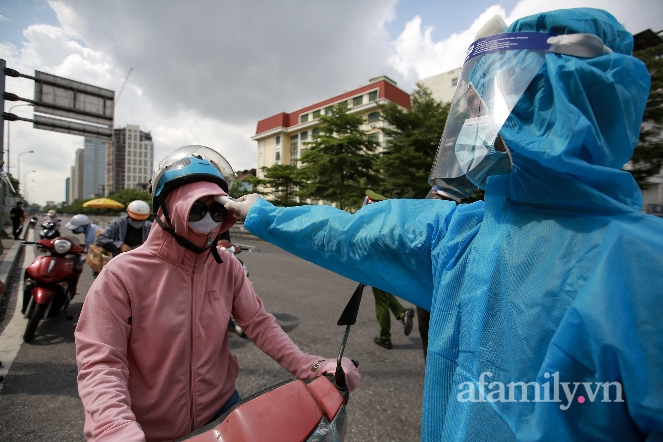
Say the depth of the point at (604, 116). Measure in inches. Estimated at 23.7in.
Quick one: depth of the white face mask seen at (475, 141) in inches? That's 28.9in.
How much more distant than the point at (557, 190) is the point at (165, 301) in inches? It's 12.4in deeper.
